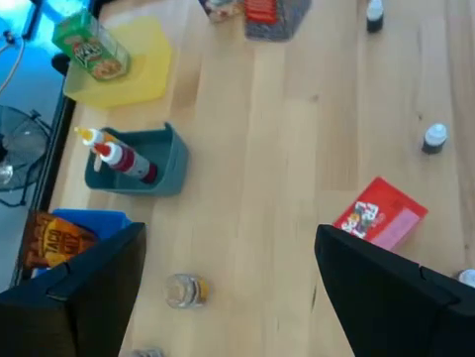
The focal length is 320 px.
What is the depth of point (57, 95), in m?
2.180
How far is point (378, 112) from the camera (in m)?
0.382
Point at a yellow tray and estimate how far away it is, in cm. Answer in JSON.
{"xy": [141, 87], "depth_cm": 52.5}
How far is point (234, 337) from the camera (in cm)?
38.1
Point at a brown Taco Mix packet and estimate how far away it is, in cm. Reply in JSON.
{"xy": [56, 239], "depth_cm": 46.0}
